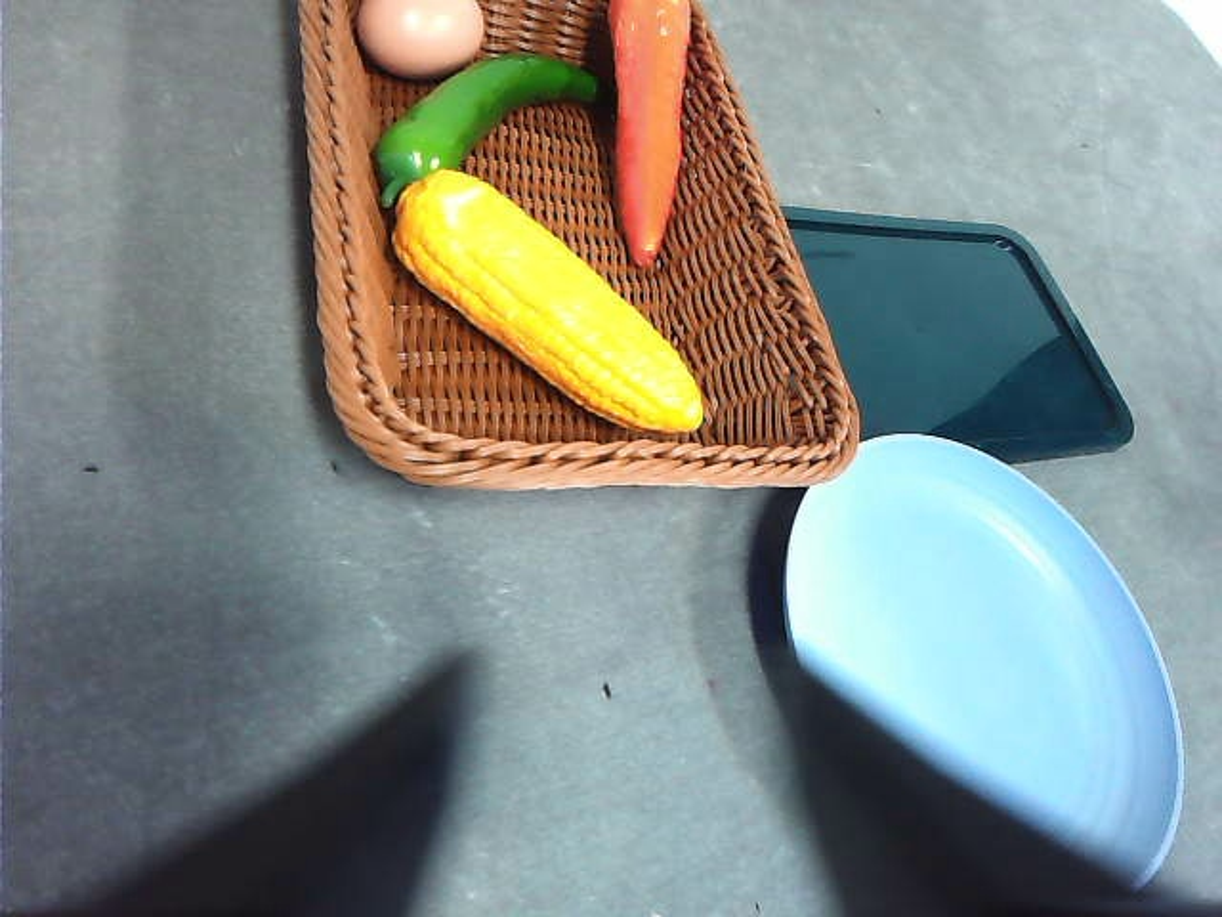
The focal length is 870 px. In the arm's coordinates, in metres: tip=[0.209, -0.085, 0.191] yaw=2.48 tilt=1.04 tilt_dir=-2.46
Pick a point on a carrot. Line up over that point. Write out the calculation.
Carrot: at (650, 117)
Spot straight below the gripper: (411, 894)
Error right in the image ≈ 0.050 m
Error up in the image ≈ 0.318 m
Image right, in the arm's axes = (cos(yaw), sin(yaw)) = (cos(2.48), sin(2.48)) = (-0.789, 0.614)
Image up, in the arm's axes = (-sin(yaw), cos(yaw)) = (-0.614, -0.789)
Move = error right × image right + error up × image up = 0.050 × (-0.789, 0.614) + 0.318 × (-0.614, -0.789) = (-0.235, -0.220) m
New position = tip + move = (0.209, -0.085) + (-0.235, -0.220) = (-0.026, -0.305) m
Distance to move = √((-0.235)² + (-0.220)²) = 0.322 m
Lined up already (within 0.02 m)? 0.322 ≥ 0.02, so no
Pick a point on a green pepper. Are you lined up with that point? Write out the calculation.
Green pepper: at (457, 113)
Spot straight below the gripper: (411, 894)
Error right in the image ≈ -0.033 m (as if seen from straight overhead; perspective puts the point's pixel right of the landing spot)
Error up in the image ≈ 0.287 m
Image right, in the arm's axes = (cos(yaw), sin(yaw)) = (cos(2.48), sin(2.48)) = (-0.789, 0.614)
Image up, in the arm's axes = (-sin(yaw), cos(yaw)) = (-0.614, -0.789)
Move = error right × image right + error up × image up = -0.033 × (-0.789, 0.614) + 0.287 × (-0.614, -0.789) = (-0.150, -0.247) m
New position = tip + move = (0.209, -0.085) + (-0.150, -0.247) = (0.059, -0.332) m
Distance to move = √((-0.150)² + (-0.247)²) = 0.289 m
Lined up (within 0.02 m)? 0.289 ≥ 0.02, so no
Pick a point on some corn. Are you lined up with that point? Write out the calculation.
Corn: at (545, 300)
Spot straight below the gripper: (411, 894)
Error right in the image ≈ 0.010 m
Error up in the image ≈ 0.186 m
Image right, in the arm's axes = (cos(yaw), sin(yaw)) = (cos(2.48), sin(2.48)) = (-0.789, 0.614)
Image up, in the arm's axes = (-sin(yaw), cos(yaw)) = (-0.614, -0.789)
Move = error right × image right + error up × image up = 0.010 × (-0.789, 0.614) + 0.186 × (-0.614, -0.789) = (-0.122, -0.141) m
New position = tip + move = (0.209, -0.085) + (-0.122, -0.141) = (0.087, -0.226) m
Distance to move = √((-0.122)² + (-0.141)²) = 0.186 m
Lined up (within 0.02 m)? 0.186 ≥ 0.02, so no
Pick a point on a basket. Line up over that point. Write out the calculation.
Basket: at (361, 362)
Spot straight below the gripper: (411, 894)
Error right in the image ≈ -0.047 m
Error up in the image ≈ 0.129 m
Image right, in the arm's axes = (cos(yaw), sin(yaw)) = (cos(2.48), sin(2.48)) = (-0.789, 0.614)
Image up, in the arm's axes = (-sin(yaw), cos(yaw)) = (-0.614, -0.789)
Move = error right × image right + error up × image up = -0.047 × (-0.789, 0.614) + 0.129 × (-0.614, -0.789) = (-0.042, -0.131) m
New position = tip + move = (0.209, -0.085) + (-0.042, -0.131) = (0.167, -0.216) m
Distance to move = √((-0.042)² + (-0.131)²) = 0.138 m
Lined up already (within 0.02 m)? 0.138 ≥ 0.02, so no
